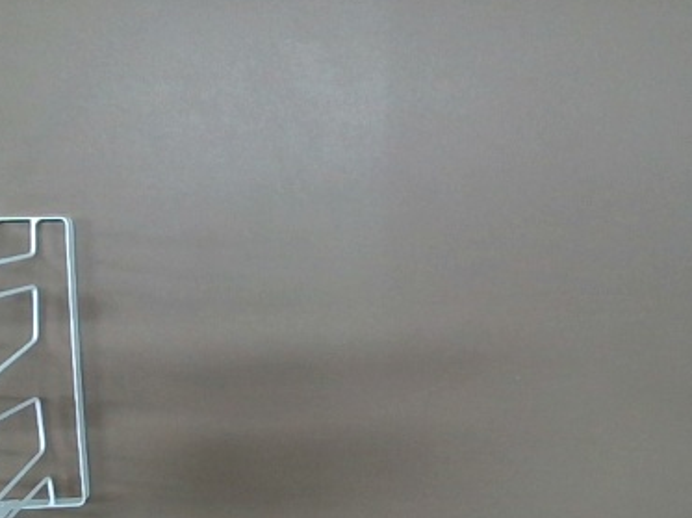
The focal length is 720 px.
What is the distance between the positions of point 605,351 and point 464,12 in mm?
283

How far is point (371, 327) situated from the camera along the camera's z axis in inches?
22.07

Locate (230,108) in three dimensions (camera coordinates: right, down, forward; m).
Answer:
(-0.087, -0.113, 0.538)

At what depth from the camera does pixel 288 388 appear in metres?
0.559

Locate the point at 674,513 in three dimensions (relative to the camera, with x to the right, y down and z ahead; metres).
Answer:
(0.262, 0.204, 0.594)

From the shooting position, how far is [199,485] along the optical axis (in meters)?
0.559

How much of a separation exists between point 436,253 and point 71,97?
30.2 centimetres

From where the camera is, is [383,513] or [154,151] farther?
[383,513]

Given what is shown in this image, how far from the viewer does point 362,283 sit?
0.557 meters

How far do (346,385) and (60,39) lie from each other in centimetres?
34.0

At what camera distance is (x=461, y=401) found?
1.874ft

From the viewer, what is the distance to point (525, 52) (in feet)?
1.817

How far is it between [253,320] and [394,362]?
4.51 inches

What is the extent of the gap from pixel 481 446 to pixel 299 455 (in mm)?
144

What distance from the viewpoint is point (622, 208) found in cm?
57.0

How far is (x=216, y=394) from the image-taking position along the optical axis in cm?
55.4

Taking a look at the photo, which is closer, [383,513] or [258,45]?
[258,45]

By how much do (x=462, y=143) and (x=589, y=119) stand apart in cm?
9.8

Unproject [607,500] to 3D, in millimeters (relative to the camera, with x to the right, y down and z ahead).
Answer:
(208, 193, 588)

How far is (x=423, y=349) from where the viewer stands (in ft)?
1.855

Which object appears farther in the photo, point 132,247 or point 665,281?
point 665,281
